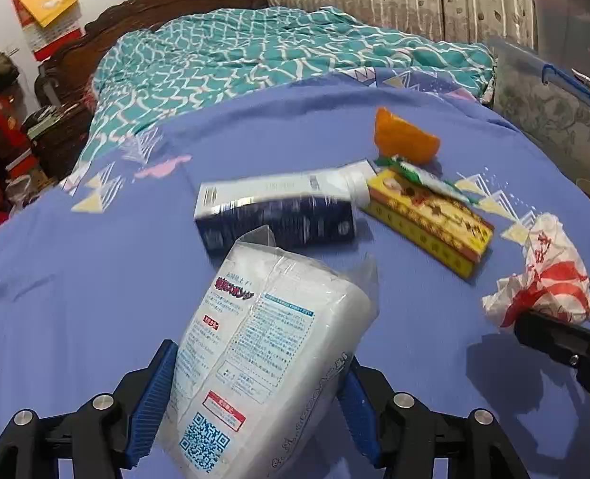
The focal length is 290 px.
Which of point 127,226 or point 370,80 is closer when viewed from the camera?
point 127,226

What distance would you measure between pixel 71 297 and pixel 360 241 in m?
0.269

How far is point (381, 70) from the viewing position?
20.68 inches

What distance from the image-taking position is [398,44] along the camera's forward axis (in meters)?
0.831

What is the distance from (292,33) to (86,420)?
160.9 centimetres

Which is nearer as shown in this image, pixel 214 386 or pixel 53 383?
pixel 214 386

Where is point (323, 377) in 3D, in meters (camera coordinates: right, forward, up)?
(0.010, 0.084, -0.043)

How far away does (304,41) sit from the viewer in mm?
1072

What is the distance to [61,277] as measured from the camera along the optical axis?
0.752 ft

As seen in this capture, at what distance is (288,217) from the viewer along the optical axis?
21.1cm

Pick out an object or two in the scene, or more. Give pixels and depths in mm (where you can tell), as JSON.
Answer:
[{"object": "carved wooden headboard", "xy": [167, 3]}, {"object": "orange peel", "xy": [404, 138], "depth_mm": 282}, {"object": "teal patterned blanket", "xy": [262, 60]}, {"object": "yellow box", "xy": [428, 221], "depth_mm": 221}, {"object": "clear storage bin", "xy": [561, 112]}, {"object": "white plastic-wrapped pack", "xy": [262, 345], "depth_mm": 89}]

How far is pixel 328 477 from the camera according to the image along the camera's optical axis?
12.0 centimetres

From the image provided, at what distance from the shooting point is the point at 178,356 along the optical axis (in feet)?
0.321

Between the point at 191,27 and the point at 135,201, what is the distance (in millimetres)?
1786

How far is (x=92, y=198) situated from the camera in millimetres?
344

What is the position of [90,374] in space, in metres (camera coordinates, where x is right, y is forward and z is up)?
(-0.150, 0.160, -0.098)

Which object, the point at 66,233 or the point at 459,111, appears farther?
the point at 459,111

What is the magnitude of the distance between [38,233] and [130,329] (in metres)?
0.278
